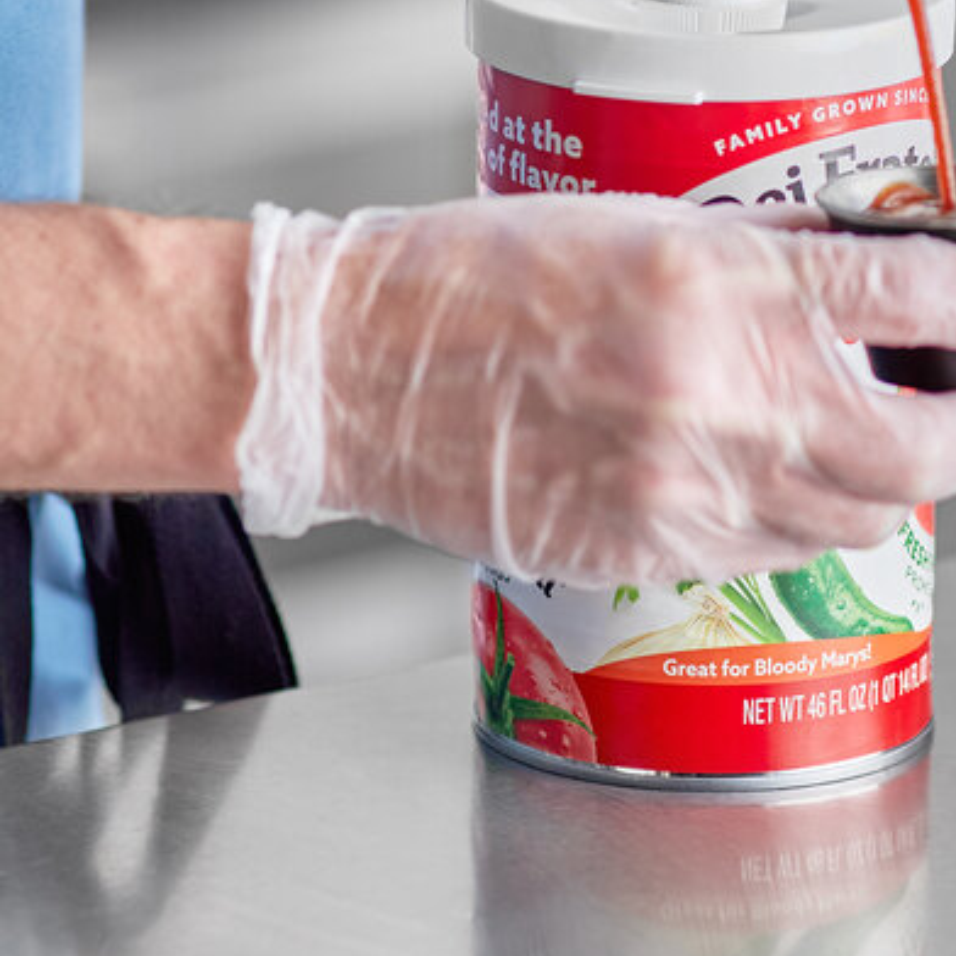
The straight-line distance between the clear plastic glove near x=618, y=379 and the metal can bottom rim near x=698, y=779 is 13.0 centimetres.
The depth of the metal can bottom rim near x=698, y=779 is 88.2 centimetres.
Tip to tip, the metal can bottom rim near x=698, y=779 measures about 10.7 centimetres.
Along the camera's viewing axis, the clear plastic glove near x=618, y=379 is 79.9 centimetres out.
